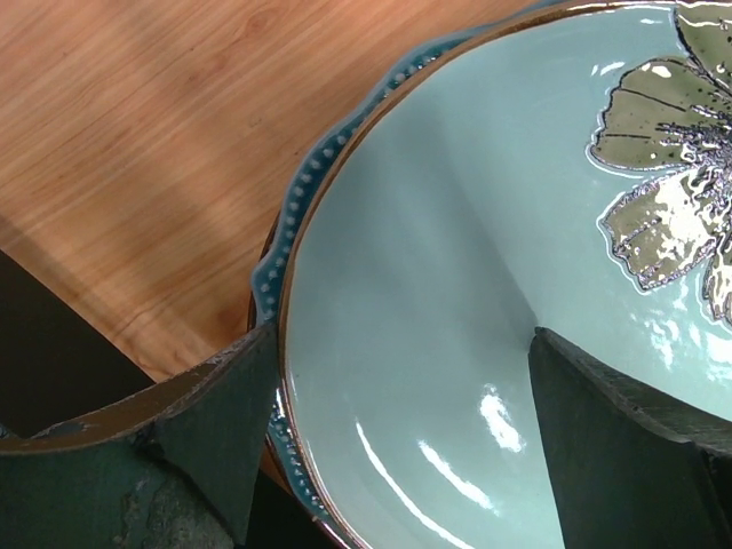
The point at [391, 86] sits 12.8 centimeters from the camera.
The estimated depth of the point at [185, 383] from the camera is 10.0 centimeters.
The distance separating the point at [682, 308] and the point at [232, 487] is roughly 12.4 centimeters.
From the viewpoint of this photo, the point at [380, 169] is 12.5 centimeters away.
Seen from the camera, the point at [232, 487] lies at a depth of 10.8 centimeters.
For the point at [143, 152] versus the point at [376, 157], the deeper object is the point at [143, 152].
